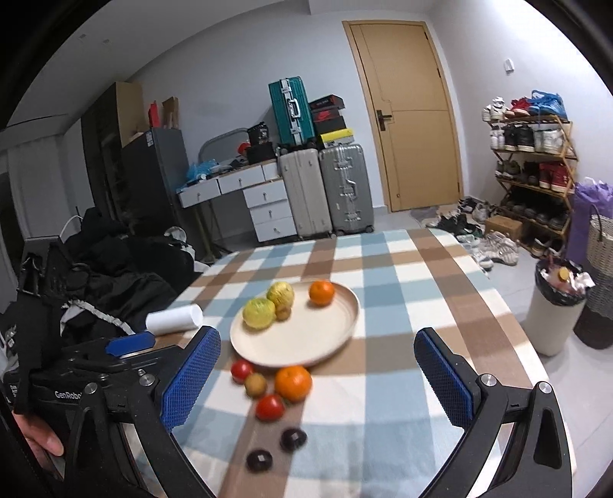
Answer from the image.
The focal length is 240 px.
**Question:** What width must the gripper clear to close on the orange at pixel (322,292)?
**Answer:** Maybe 0.044 m.

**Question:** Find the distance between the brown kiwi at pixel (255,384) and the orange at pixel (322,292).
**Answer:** Approximately 0.188 m.

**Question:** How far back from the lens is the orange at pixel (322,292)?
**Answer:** It's roughly 0.387 m from the lens.

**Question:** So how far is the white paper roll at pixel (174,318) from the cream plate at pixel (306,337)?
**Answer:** About 0.268 m, straight-line.

